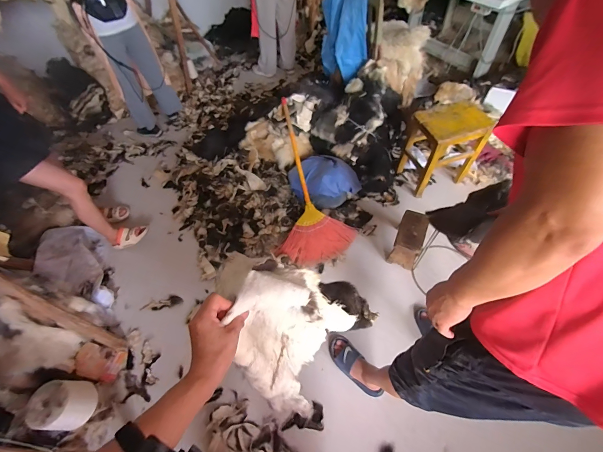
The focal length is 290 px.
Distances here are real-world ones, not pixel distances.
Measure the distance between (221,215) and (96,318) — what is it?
0.746m

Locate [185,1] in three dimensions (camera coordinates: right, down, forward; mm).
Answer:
(-809, -1566, 2011)

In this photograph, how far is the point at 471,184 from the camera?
5.360ft

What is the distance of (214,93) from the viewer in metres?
2.196

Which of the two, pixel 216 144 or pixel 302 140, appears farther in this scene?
pixel 216 144

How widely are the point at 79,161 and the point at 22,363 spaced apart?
1.307 meters

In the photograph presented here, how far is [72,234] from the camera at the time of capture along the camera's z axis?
1.547 metres

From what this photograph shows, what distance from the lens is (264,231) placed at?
1498 mm

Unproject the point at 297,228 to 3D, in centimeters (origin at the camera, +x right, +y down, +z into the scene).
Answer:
(-2.0, 1.1, 146.9)

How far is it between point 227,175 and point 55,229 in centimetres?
94.4

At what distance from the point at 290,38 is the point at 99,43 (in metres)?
1.224

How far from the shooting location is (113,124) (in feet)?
6.862

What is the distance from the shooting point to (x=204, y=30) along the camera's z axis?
2340 mm

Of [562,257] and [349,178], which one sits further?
[349,178]

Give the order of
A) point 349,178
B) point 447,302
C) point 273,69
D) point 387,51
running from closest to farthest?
point 447,302 < point 349,178 < point 387,51 < point 273,69

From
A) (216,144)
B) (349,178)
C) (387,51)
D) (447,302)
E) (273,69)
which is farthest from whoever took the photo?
(273,69)

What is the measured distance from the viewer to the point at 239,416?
44.76 inches

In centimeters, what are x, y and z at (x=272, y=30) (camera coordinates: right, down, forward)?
(-20.6, -139.7, 206.1)

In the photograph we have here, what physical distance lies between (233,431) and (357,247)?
949 millimetres

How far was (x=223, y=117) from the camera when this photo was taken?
6.868 feet

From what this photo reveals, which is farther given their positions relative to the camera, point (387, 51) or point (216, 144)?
point (216, 144)

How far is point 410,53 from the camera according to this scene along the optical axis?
1.617 m

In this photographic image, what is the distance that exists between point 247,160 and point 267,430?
1.320 metres
